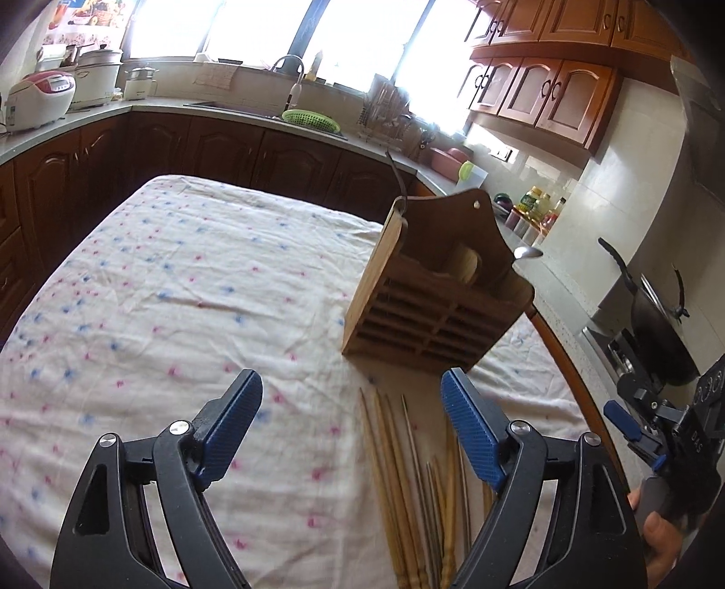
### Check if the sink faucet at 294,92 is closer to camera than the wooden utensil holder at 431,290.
no

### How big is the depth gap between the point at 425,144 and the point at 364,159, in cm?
Just about 29.4 centimeters.

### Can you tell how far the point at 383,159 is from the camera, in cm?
Maybe 113.1 centimeters.

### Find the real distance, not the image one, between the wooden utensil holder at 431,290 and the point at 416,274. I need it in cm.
About 2.0 centimeters, straight-line.

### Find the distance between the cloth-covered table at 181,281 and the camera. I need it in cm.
About 25.2 centimeters.

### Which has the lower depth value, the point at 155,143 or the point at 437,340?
the point at 437,340

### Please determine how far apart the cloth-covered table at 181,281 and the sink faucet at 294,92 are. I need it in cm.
Around 144.7 centimeters, point to point.

